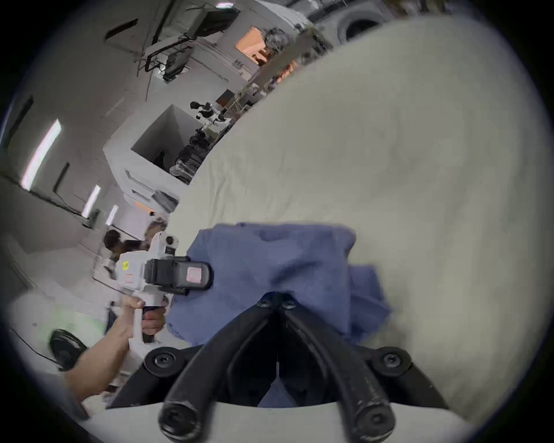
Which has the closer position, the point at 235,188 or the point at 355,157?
the point at 355,157

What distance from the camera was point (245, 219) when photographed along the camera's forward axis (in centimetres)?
23.6

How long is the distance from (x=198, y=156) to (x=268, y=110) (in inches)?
197.77

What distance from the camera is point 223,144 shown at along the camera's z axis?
2.547 feet

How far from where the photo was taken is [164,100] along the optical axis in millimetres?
3168

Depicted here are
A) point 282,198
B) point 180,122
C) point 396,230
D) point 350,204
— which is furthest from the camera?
point 180,122

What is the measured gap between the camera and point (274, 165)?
10.04 inches

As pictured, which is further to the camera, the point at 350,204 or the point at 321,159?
the point at 321,159

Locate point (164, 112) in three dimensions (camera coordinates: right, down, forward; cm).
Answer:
(-332.0, -323.4, 336.9)

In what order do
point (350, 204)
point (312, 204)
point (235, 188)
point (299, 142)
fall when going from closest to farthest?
point (350, 204) < point (312, 204) < point (299, 142) < point (235, 188)

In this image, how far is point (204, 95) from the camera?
3965 millimetres

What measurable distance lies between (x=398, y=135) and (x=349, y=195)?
0.09 metres

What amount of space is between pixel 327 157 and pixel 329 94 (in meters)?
0.20

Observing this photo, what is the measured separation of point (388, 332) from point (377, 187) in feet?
0.36

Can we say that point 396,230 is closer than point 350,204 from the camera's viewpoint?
Yes

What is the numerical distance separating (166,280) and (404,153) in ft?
1.11

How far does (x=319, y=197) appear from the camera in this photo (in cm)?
16.0

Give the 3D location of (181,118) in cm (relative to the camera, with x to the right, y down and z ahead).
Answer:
(-299.3, -322.7, 391.6)

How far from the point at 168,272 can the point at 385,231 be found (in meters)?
0.28

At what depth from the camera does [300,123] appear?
10.62 inches

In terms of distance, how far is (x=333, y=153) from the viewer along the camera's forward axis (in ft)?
0.57

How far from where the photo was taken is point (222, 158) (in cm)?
58.4

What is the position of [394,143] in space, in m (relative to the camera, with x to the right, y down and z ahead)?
(0.113, -0.075, 0.120)
